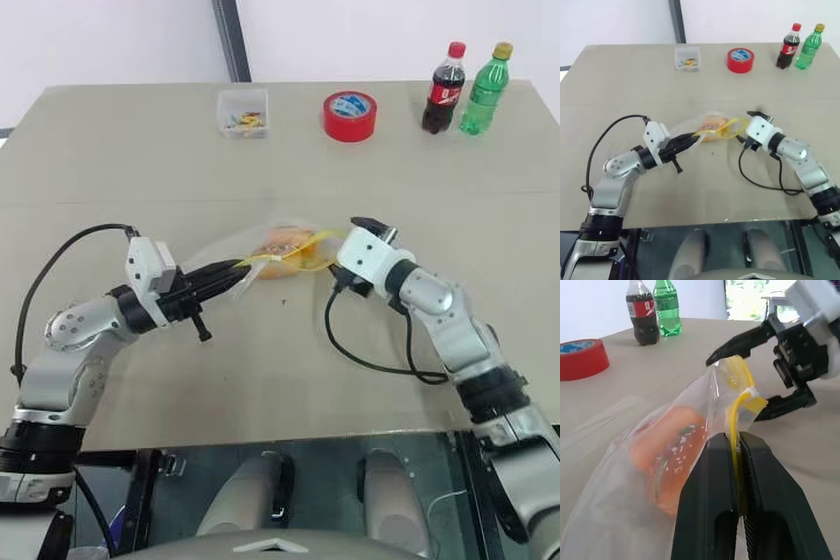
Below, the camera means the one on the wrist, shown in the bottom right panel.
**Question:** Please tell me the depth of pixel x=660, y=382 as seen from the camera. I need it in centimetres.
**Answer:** 38.1

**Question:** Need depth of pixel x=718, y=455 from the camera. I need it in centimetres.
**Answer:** 7.3

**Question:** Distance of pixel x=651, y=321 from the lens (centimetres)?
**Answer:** 55.1

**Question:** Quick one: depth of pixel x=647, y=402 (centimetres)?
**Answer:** 32.5

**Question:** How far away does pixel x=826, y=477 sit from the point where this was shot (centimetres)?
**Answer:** 17.5

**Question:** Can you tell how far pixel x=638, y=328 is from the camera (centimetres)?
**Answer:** 55.4

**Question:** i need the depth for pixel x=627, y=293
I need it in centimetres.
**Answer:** 51.8

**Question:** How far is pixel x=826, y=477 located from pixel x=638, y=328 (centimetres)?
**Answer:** 52.2

